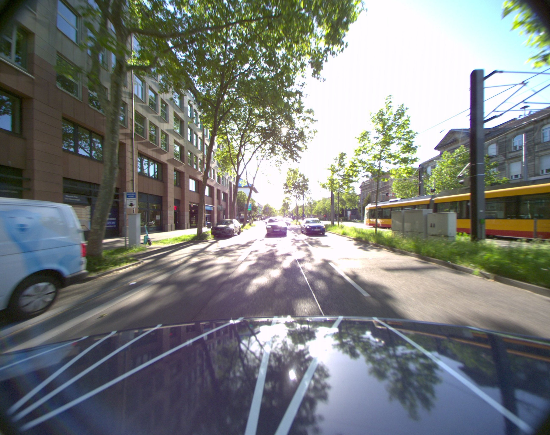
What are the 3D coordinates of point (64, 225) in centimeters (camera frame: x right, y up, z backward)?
(-403, -11, -368)

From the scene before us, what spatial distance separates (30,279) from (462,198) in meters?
20.1

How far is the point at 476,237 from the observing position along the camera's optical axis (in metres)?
7.89

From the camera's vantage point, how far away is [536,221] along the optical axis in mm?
9554

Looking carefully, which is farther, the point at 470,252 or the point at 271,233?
the point at 271,233

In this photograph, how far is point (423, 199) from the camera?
55.9 feet

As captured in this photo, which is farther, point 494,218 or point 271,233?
point 271,233

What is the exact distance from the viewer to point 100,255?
227 inches

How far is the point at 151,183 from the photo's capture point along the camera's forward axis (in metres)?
18.7

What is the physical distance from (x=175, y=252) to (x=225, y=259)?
2533mm

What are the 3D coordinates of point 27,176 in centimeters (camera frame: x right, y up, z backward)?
(-1220, 209, -947)

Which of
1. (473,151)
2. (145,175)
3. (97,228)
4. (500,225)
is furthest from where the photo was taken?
(145,175)

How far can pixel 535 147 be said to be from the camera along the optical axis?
91.3 feet

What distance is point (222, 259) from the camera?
8187mm

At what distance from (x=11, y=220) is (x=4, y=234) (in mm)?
230

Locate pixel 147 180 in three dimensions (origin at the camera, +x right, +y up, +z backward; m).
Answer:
(-12.11, 3.71, -18.21)

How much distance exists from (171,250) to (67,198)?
25.2 feet

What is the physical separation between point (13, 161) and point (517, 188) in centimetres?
2553

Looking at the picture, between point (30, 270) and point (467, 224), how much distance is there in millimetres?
19751

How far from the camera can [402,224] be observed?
11.5 m

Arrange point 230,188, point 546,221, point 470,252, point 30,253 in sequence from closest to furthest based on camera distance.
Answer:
point 30,253 < point 470,252 < point 546,221 < point 230,188

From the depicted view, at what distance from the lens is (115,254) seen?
8.23 meters

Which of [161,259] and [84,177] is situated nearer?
[161,259]
